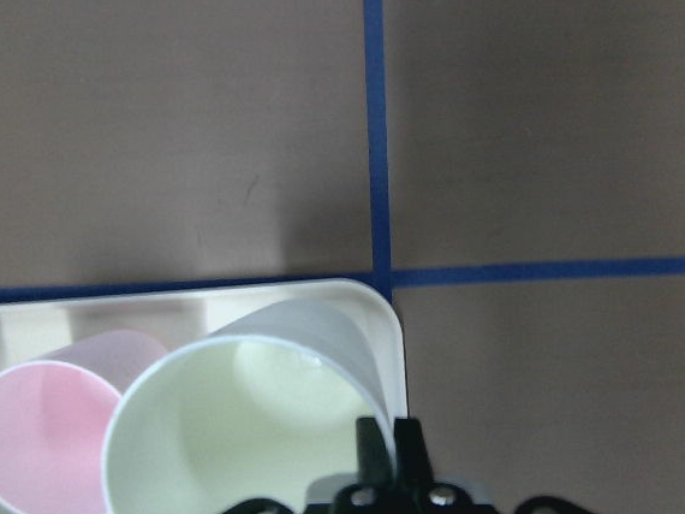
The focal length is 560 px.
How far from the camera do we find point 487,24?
0.937 feet

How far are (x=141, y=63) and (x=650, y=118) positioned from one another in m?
0.270

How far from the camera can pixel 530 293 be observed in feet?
1.013

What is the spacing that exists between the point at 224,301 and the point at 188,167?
2.96 inches

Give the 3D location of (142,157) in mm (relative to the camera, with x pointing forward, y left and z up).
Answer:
(300, 107, 53)

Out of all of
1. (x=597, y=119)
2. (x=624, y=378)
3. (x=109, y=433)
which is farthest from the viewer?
(x=624, y=378)

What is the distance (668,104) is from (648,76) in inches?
0.73

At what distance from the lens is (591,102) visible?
0.955 feet

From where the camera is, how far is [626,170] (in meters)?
0.297

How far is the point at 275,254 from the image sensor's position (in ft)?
1.010

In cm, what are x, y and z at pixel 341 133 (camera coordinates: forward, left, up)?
(29.6, 0.0, 6.6)

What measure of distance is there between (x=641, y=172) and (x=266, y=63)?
208 mm

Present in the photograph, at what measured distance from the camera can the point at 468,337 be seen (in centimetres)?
31.4

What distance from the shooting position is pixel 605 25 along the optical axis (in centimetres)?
28.5

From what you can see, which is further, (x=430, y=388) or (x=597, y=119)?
(x=430, y=388)

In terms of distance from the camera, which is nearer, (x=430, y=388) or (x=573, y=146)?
(x=573, y=146)

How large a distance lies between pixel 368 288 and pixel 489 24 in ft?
0.496

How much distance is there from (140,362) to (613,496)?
0.280m

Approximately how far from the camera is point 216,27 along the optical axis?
288 mm

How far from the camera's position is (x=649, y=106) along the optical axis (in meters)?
0.291

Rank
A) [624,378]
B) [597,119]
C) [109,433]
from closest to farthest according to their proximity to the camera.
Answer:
[109,433], [597,119], [624,378]

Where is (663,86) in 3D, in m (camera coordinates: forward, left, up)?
(0.289, -0.169, 0.090)
